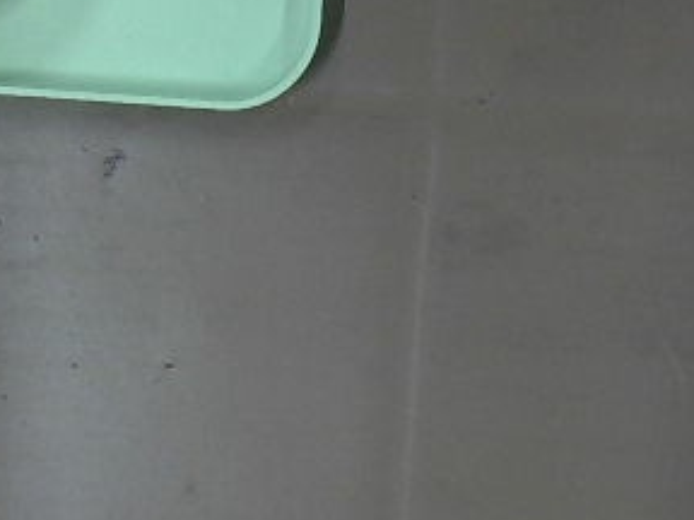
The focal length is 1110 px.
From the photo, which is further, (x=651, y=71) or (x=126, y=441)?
(x=126, y=441)

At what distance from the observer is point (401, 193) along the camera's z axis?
43.3cm

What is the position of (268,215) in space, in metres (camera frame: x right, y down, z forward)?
(-0.030, -0.017, 0.436)

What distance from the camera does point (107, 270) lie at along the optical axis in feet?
1.450

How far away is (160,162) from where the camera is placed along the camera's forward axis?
17.12 inches

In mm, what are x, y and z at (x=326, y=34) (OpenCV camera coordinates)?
(-8, -85, 425)

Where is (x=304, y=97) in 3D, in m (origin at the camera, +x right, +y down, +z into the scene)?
(-0.016, -0.062, 0.429)

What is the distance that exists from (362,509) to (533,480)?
2.80 inches

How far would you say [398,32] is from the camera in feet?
1.392

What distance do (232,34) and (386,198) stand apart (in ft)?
0.278

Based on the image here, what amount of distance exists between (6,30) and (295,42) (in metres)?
0.108

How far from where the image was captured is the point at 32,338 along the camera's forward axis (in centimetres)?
44.7

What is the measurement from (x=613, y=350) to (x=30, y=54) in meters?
0.253

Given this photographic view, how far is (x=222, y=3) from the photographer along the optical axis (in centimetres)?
42.4

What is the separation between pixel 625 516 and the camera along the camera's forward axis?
1.476ft

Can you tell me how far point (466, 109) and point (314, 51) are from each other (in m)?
0.062

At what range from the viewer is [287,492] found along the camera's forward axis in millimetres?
453

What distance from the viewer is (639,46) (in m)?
0.422

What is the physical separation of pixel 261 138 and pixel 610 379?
0.168 m
